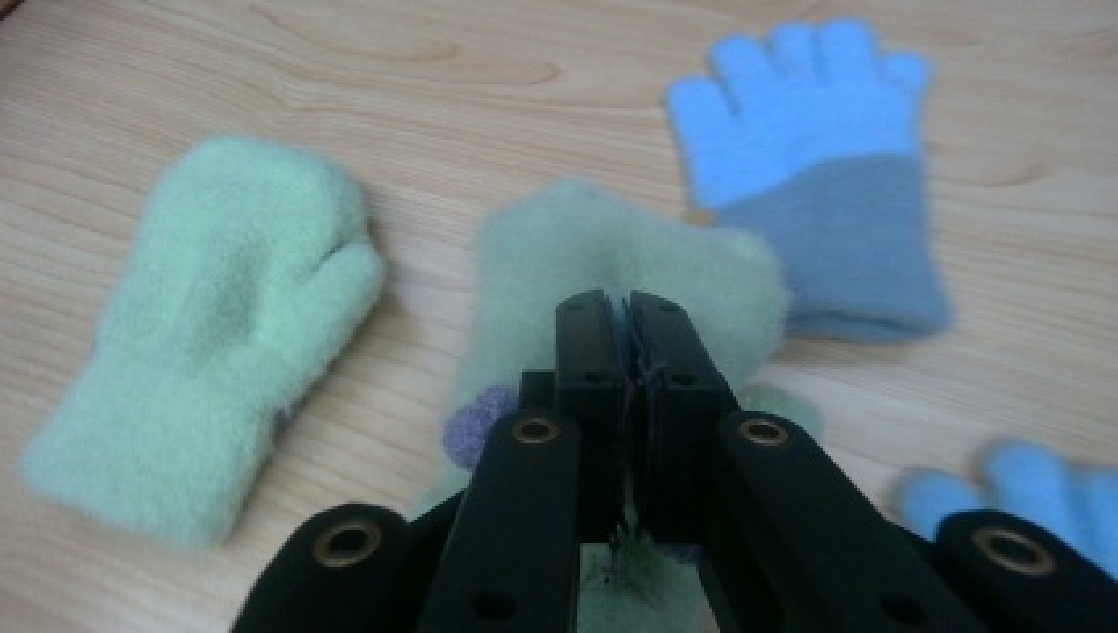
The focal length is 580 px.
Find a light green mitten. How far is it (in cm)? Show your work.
Position in the image: (243, 299)
Endpoints: (126, 526), (308, 154)
Size in pixels = sqrt((308 - 126)^2 + (526 - 154)^2) = 414 px
Real size: about 10.7 cm
Depth = focal length * real size / size in pixels = 580 * 10.7 / 414 = 15.0 cm
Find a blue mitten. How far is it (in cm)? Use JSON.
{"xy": [1061, 494], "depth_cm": 13.3}
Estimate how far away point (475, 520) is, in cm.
5.5
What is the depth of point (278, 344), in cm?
15.1
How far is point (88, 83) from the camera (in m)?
0.227
